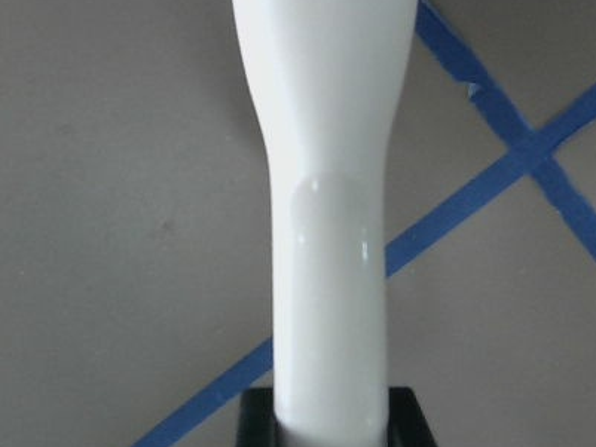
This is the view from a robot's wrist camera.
Question: Is it the case that the surface at x=269, y=89 is closer to the camera than the surface at x=520, y=92?
1. No
2. Yes
Answer: 2

Question: Is it the case that the surface at x=299, y=115 is closer to the camera than the surface at x=482, y=282?
1. No
2. Yes
Answer: 2

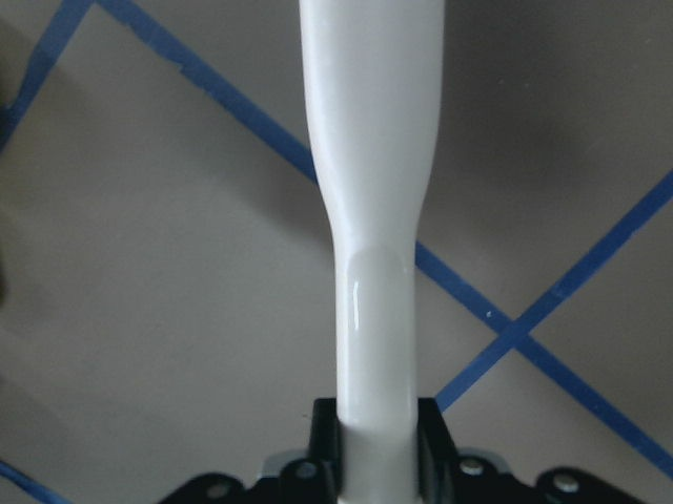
Question: Is it the case that the surface at x=298, y=368 is closer to the camera than the surface at x=434, y=106?
1. Yes
2. No
Answer: 2

Question: Is it the case that the surface at x=597, y=193 is closer to the camera than the surface at x=398, y=154?
1. Yes
2. No
Answer: 2

